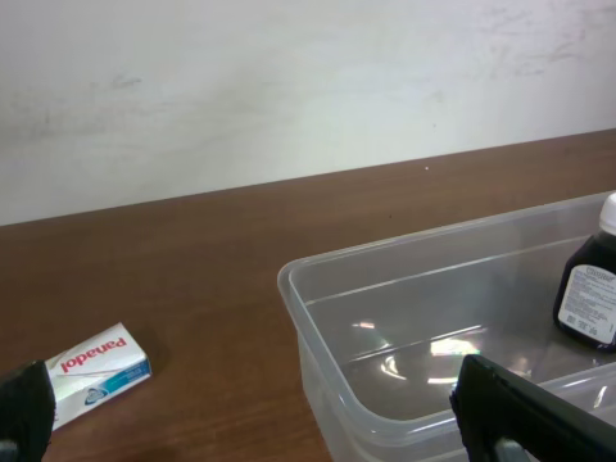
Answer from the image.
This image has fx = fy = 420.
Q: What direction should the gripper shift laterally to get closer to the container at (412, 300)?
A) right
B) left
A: A)
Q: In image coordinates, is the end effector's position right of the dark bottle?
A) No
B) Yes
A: A)
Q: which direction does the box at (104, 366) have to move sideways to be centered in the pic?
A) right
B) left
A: A)
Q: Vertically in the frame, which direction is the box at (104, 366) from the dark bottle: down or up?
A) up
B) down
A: B)
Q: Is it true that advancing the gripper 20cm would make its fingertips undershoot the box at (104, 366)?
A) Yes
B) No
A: B)
